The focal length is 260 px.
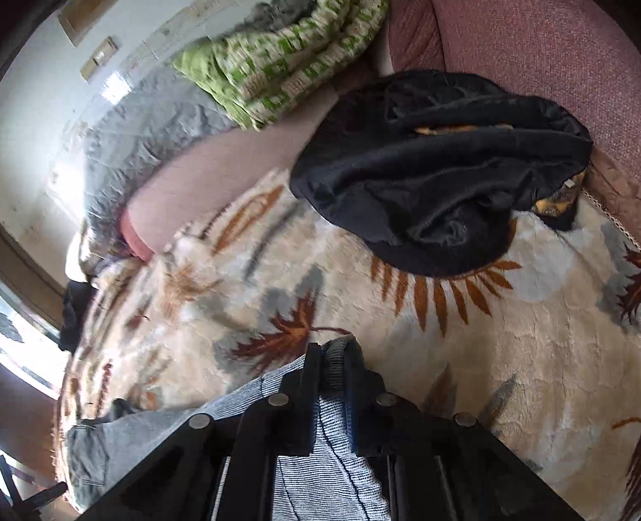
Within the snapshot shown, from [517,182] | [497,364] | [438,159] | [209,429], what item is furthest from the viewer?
[438,159]

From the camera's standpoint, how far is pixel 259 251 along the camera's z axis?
13.58 inches

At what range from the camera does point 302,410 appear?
0.072 m

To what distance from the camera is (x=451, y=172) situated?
0.729 ft

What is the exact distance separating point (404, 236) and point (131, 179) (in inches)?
26.21

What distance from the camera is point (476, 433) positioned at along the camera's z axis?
52mm

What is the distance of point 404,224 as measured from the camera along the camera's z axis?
0.739 feet

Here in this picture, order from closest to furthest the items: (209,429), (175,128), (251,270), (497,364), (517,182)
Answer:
(209,429), (497,364), (517,182), (251,270), (175,128)

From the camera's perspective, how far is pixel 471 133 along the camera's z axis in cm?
20.2

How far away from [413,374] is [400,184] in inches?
7.52

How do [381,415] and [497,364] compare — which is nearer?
[381,415]

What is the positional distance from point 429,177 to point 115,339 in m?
0.664

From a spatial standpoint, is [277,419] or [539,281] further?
[539,281]

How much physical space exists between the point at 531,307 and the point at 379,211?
16.3 centimetres

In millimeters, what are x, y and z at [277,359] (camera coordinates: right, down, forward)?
(-39, 89, 220)

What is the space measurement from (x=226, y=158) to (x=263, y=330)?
1.414ft

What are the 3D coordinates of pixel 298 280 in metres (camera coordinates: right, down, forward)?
(-0.023, 0.021, 0.270)

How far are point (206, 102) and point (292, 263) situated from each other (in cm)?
41.8

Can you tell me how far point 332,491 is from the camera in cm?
10.6

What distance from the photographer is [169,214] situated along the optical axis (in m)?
0.573

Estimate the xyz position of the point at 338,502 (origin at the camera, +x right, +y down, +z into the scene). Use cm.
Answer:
(1.0, 14.4, 10.3)

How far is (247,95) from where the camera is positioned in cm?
36.4
